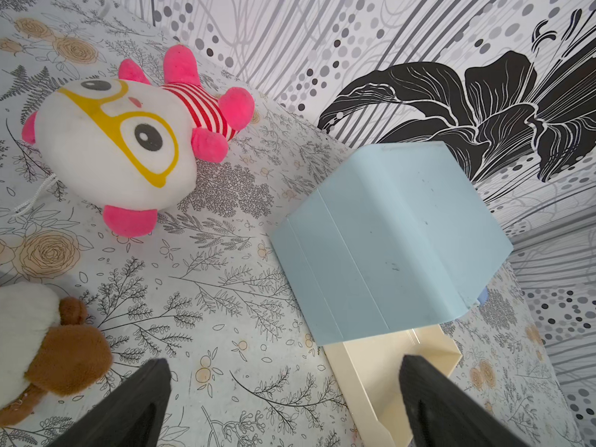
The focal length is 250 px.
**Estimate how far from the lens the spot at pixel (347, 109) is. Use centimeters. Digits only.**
47.0

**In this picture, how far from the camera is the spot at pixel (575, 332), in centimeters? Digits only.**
63.1

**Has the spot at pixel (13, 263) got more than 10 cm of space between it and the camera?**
yes

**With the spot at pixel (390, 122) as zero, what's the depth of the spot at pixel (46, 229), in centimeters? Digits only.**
-29.6

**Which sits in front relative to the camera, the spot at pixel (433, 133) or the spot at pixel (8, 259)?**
spot at pixel (8, 259)

